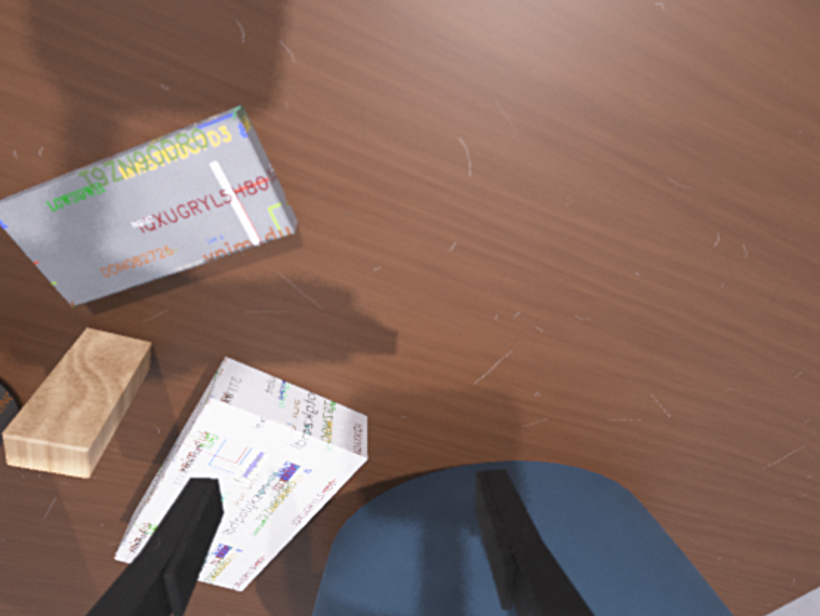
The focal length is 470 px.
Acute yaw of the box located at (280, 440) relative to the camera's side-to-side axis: 55 degrees
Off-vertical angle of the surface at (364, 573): 11 degrees
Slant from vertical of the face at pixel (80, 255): 90 degrees
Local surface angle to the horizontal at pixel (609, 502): 78 degrees
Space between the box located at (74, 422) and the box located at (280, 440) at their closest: 1 inch
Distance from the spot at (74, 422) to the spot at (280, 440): 3 inches
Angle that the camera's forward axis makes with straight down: 35 degrees
